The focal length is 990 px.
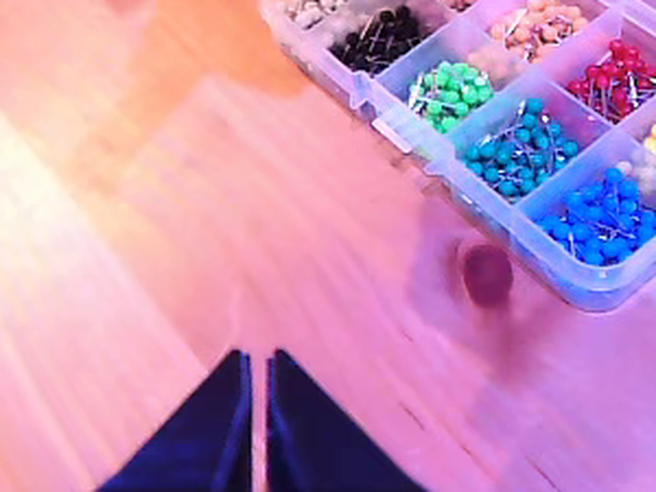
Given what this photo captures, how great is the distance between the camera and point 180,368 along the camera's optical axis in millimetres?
235

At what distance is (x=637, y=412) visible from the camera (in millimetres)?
215

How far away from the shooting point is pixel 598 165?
0.756 ft

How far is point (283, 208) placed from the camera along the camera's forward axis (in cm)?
25.3

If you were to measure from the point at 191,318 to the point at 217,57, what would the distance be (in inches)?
3.25

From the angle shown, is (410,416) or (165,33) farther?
(165,33)

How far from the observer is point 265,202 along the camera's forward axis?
0.254 meters

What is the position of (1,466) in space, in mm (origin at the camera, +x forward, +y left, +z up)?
(228, 76, -51)

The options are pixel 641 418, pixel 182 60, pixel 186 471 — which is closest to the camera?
pixel 186 471

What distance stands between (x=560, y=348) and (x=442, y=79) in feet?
0.241

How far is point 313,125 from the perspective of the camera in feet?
0.867

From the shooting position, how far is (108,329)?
0.242 metres

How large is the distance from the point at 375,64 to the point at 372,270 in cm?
5.8

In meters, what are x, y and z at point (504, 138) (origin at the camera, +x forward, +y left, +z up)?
(0.244, -0.043, 0.026)

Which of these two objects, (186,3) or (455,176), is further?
(186,3)

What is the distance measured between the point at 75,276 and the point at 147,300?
0.072 ft

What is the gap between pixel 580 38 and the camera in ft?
0.813

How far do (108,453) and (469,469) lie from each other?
0.080m

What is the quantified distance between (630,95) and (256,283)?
10.2cm

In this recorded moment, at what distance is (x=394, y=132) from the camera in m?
0.243

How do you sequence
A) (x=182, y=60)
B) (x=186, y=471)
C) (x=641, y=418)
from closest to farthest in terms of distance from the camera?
(x=186, y=471), (x=641, y=418), (x=182, y=60)

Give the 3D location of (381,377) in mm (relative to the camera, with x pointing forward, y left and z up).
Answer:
(227, -12, -29)
